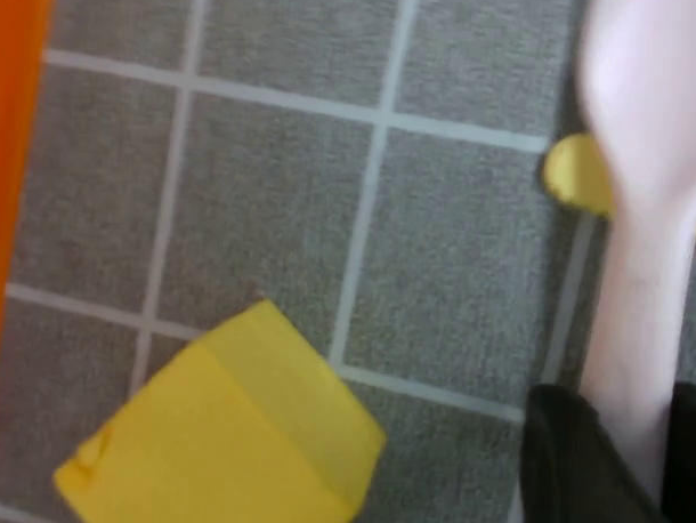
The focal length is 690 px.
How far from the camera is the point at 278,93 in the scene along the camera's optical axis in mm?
134

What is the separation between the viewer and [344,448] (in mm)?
114

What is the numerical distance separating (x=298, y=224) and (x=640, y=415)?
0.228 feet

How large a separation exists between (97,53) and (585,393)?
0.114 m

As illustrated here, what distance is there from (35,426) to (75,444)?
1.0cm

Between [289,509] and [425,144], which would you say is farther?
[425,144]

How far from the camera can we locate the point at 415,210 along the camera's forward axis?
131 millimetres

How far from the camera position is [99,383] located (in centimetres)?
14.7

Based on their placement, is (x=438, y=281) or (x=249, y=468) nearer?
(x=249, y=468)

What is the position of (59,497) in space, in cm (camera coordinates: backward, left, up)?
(-15.1, 6.3, -5.1)

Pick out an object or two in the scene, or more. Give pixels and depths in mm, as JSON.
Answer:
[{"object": "yellow block", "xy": [228, 442], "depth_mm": 105}, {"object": "spoon", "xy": [641, 241], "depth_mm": 111}]

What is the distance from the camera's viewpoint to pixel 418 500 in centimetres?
13.5

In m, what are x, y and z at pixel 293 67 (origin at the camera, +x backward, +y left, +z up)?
(-0.133, 0.010, 0.037)

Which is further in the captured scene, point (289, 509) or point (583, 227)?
point (583, 227)

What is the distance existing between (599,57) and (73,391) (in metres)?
0.122

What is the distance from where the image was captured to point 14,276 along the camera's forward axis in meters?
0.149

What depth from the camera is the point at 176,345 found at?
14.2cm

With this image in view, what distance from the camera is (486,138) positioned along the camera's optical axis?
127 millimetres
